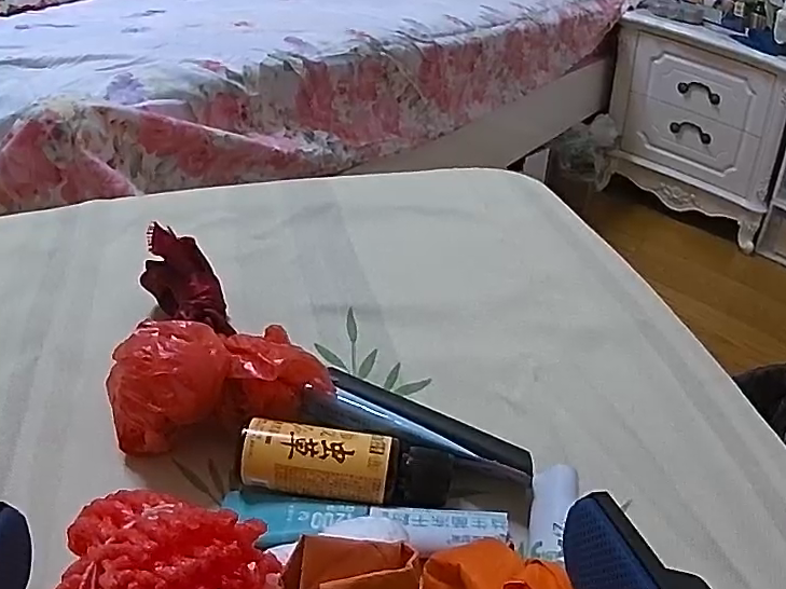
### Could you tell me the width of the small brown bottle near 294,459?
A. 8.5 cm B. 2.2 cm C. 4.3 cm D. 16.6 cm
B.

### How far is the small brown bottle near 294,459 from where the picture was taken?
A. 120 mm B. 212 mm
B.

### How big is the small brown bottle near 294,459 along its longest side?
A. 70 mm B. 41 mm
A.

